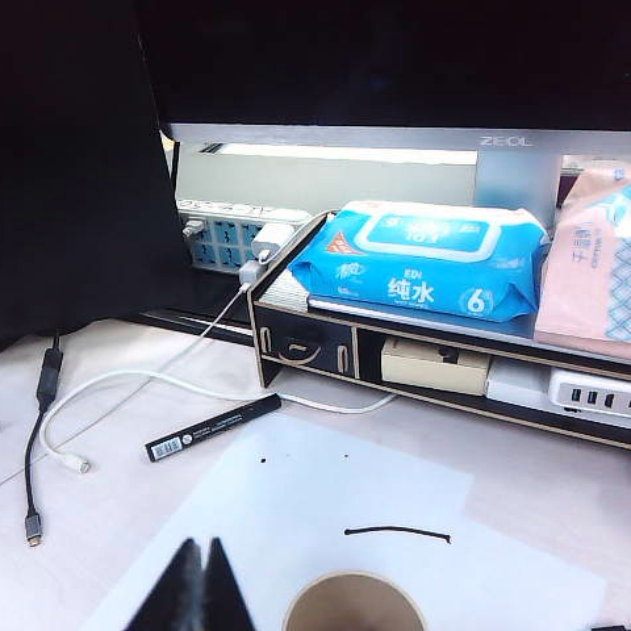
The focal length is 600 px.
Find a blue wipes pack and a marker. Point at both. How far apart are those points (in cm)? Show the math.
Blue wipes pack: at (448, 259), depth ≈ 48.7 cm
Marker: at (183, 439), depth ≈ 56.3 cm
Difference across the image ≈ 27.9 cm
Depth difference = 56.3 - 48.7 = 7.6 cm
Distance = √(difference across the image² + depth difference²) = √(27.9² + 7.6²) = 28.9 cm
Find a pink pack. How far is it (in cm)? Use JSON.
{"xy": [610, 276], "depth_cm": 42.6}
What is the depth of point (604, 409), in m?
0.460
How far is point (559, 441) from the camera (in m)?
0.526
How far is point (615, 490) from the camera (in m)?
0.476
